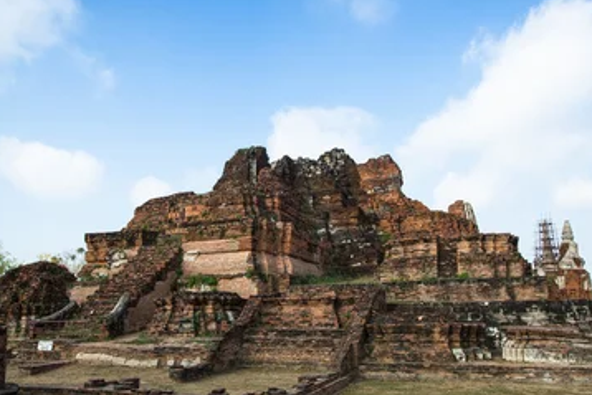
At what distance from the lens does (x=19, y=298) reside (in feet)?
59.0

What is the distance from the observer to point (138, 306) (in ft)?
52.8

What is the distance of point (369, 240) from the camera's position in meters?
24.2

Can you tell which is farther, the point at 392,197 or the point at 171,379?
the point at 392,197

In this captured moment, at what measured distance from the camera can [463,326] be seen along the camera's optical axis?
1110 centimetres

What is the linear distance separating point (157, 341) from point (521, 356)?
8.47 meters

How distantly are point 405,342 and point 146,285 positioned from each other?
8787mm

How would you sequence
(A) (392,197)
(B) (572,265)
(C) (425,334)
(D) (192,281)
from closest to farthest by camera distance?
(C) (425,334), (D) (192,281), (B) (572,265), (A) (392,197)

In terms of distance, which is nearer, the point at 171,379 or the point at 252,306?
the point at 171,379

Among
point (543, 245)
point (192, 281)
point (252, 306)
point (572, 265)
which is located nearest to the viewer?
point (252, 306)

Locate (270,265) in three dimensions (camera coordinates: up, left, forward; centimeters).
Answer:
(-227, 81, 1774)

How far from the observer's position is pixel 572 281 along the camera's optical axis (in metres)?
21.8

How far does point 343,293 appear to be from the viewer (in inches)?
542

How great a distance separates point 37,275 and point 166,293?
5117 millimetres

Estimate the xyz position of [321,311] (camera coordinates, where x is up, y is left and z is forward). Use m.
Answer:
(-2.94, -0.68, 13.59)

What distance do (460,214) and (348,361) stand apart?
1916 centimetres

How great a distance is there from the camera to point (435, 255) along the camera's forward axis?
1704cm

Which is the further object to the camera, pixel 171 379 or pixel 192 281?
pixel 192 281

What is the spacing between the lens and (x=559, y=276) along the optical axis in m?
21.5

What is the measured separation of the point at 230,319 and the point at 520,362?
23.3ft

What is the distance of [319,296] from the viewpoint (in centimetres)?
1373

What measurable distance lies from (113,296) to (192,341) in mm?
4976

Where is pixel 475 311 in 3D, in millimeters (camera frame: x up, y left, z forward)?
(-2820, -4423, 12698)
